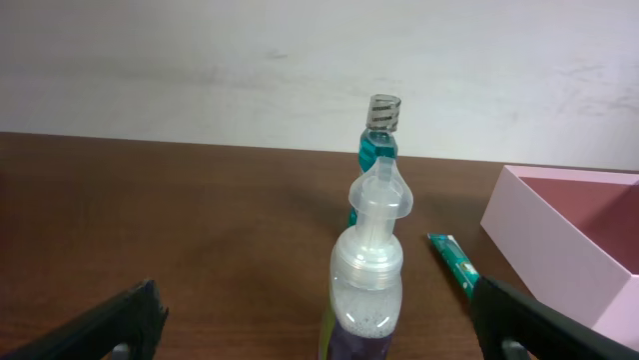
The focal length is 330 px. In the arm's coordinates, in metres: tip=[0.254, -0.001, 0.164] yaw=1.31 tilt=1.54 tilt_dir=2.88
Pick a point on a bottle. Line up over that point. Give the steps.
Bottle: pixel (366, 258)
Where the gripper would land: below the picture
Gap right in the picture ≈ 0.033 m
Gap up in the picture ≈ 0.076 m
Picture right, in the arm's axes = (cos(yaw), sin(yaw)) = (cos(1.31), sin(1.31)) = (0.258, 0.966)
Picture up, in the arm's axes = (-sin(yaw), cos(yaw)) = (-0.966, 0.258)
Move = gap right · picture right + gap up · picture up = 0.033 · (0.258, 0.966) + 0.076 · (-0.966, 0.258) = (-0.065, 0.051) m
New position = tip + move = (0.254, -0.001) + (-0.065, 0.051) = (0.189, 0.050) m
Length of the move = √((-0.065)² + 0.051²) = 0.083 m
Lined up to begin with (within 0.02 m)? 0.083 ≥ 0.02, so no
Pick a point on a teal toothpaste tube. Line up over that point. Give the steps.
Teal toothpaste tube: pixel (466, 275)
Where the gripper would land: below the picture
Gap right in the picture ≈ 0.170 m
Gap up in the picture ≈ 0.187 m
Picture right, in the arm's axes = (cos(yaw), sin(yaw)) = (cos(1.31), sin(1.31)) = (0.258, 0.966)
Picture up, in the arm's axes = (-sin(yaw), cos(yaw)) = (-0.966, 0.258)
Move = gap right · picture right + gap up · picture up = 0.170 · (0.258, 0.966) + 0.187 · (-0.966, 0.258) = (-0.137, 0.212) m
New position = tip + move = (0.254, -0.001) + (-0.137, 0.212) = (0.117, 0.211) m
Length of the move = √((-0.137)² + 0.212²) = 0.252 m
Lined up to begin with (within 0.02 m)? 0.252 ≥ 0.02, so no
